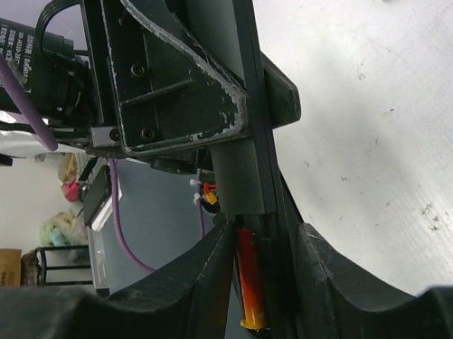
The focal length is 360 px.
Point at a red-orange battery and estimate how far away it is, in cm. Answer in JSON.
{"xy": [250, 273], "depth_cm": 13.8}
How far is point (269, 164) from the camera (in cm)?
13.0
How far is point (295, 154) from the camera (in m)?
0.411
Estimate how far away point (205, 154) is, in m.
0.423
